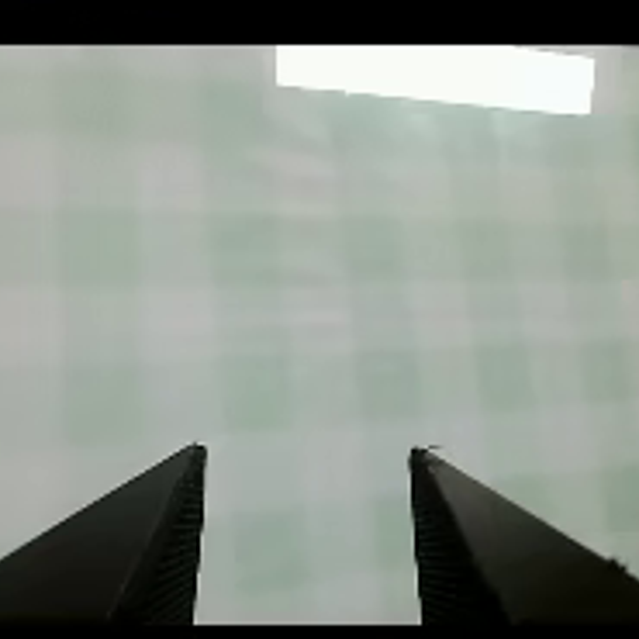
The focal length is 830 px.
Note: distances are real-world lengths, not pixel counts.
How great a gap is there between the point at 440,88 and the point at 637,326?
0.198 meters

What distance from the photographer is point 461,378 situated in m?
0.472

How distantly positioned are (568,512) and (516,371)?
0.087 meters

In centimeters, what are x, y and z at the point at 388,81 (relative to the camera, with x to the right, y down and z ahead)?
(4.2, -14.7, 51.5)

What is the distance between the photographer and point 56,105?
1.407ft

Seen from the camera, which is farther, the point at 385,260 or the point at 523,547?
the point at 385,260

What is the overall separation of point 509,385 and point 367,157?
0.517ft

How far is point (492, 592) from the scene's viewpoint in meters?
0.082

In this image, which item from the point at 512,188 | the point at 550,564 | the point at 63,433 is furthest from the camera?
the point at 512,188

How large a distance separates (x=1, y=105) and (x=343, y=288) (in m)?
0.199

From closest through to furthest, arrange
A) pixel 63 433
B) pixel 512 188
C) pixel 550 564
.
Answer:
pixel 550 564 < pixel 63 433 < pixel 512 188

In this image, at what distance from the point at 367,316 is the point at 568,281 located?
0.145 metres

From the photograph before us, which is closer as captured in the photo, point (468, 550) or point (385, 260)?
point (468, 550)

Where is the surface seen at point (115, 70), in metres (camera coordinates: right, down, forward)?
(-0.109, -0.133, 0.448)

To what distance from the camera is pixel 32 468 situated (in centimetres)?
37.2

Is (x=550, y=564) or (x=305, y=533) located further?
(x=305, y=533)

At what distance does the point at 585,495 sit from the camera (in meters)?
0.483

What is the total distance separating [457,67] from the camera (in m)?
0.539

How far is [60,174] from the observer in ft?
1.373

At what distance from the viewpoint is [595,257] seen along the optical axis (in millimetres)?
537

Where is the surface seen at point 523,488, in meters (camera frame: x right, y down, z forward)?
(0.115, 0.096, 0.467)

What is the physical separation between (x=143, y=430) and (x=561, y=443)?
0.802ft

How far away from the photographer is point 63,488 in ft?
1.229
